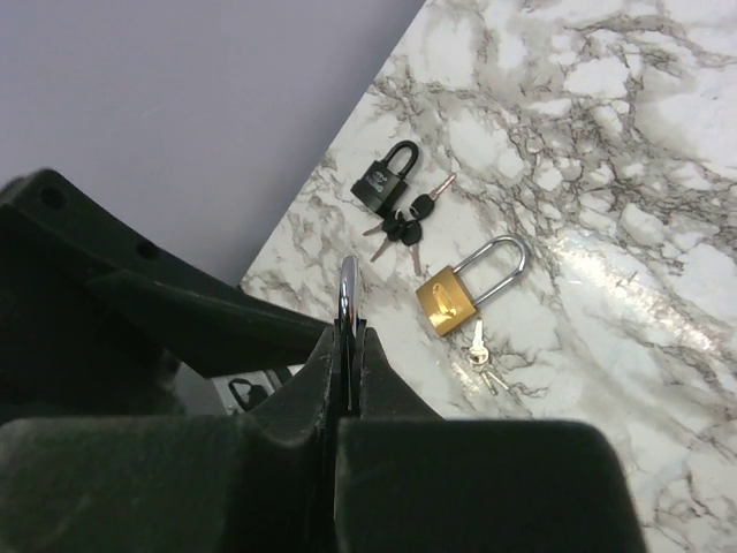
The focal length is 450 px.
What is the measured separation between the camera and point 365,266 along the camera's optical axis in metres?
0.533

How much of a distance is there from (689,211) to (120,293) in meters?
0.381

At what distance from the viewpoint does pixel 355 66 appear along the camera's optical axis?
0.600m

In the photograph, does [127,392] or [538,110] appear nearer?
[127,392]

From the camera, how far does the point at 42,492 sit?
3.1 centimetres

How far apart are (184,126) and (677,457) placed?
578mm

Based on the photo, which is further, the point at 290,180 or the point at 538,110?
the point at 290,180

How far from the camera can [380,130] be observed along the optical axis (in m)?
0.564

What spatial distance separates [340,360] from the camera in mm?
112

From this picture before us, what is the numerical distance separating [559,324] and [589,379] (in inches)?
1.98

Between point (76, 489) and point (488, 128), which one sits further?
point (488, 128)

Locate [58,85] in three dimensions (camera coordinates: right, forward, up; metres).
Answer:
(-0.312, 0.445, 0.192)

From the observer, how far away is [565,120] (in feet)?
1.366

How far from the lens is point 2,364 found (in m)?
0.133

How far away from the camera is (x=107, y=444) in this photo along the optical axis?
3.3cm

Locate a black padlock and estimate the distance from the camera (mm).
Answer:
[386, 183], 505 mm

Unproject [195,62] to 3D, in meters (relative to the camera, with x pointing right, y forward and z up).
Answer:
(-0.196, 0.498, 0.240)
